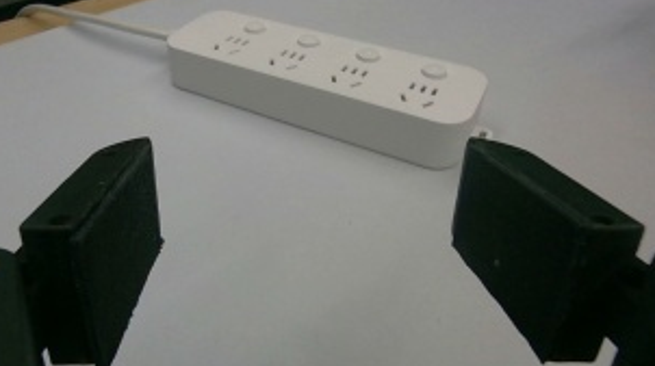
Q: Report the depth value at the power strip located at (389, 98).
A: approximately 26.5 cm
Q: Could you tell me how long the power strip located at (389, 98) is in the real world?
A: approximately 20.2 cm
